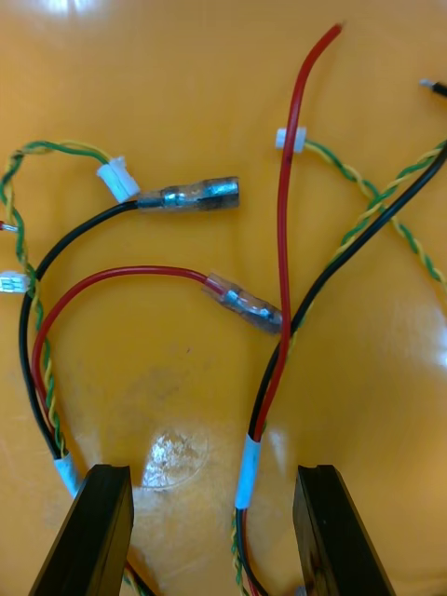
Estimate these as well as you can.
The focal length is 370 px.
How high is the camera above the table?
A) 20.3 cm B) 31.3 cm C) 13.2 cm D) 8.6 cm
D) 8.6 cm

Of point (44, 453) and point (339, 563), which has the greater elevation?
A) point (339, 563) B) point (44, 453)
A) point (339, 563)

